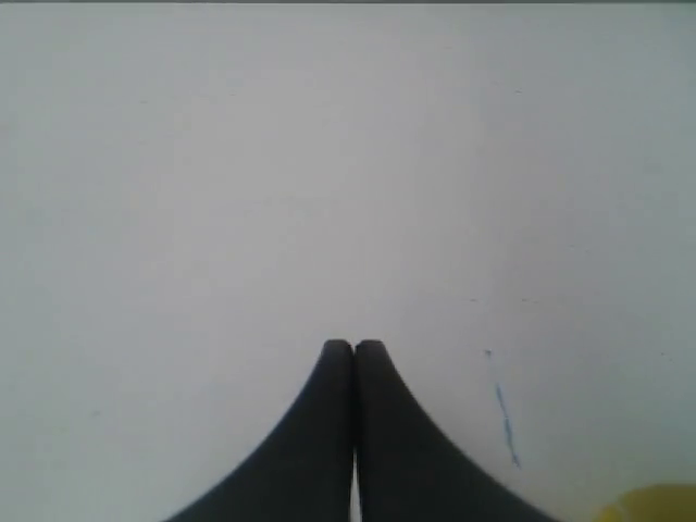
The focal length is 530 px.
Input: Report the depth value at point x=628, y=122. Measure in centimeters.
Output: Around 29.2 cm
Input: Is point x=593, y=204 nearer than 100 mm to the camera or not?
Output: Nope
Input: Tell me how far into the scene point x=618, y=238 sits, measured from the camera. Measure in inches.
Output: Around 9.8 in
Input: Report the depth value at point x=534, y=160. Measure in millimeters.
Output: Around 274 mm
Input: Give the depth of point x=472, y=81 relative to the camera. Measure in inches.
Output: Around 12.1 in
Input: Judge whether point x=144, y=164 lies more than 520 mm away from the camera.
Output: Nope
